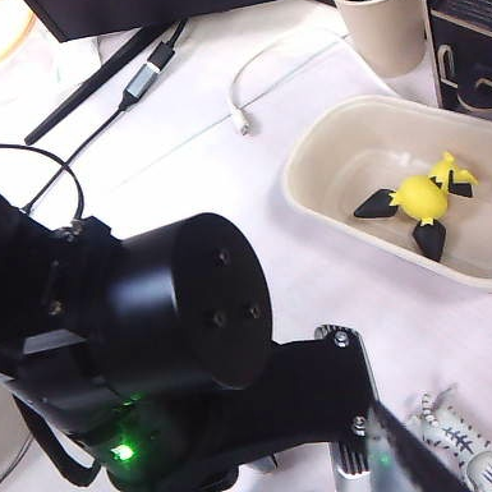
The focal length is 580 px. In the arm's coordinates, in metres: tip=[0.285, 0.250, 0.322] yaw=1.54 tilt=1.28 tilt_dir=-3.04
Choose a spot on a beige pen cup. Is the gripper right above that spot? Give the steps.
Beige pen cup: at (386, 0)
Where the gripper would land: below the picture
Offset right in the picture ≈ 0.071 m
Offset up in the picture ≈ 0.351 m
Picture right, in the arm's axes = (cos(yaw), sin(yaw)) = (cos(1.54), sin(1.54)) = (0.031, 1.000)
Picture up, in the arm's axes = (-sin(yaw), cos(yaw)) = (-1.000, 0.031)
Move = offset right × picture right + offset up × picture up = 0.071 × (0.031, 1.000) + 0.351 × (-1.000, 0.031) = (-0.349, 0.082) m
Goal = tip + move = (0.285, 0.250) + (-0.349, 0.082) = (-0.064, 0.332) m
Length of the move = √((-0.349)² + 0.082²) = 0.359 m
Lined up (within 0.02 m)? 0.359 ≥ 0.02, so no
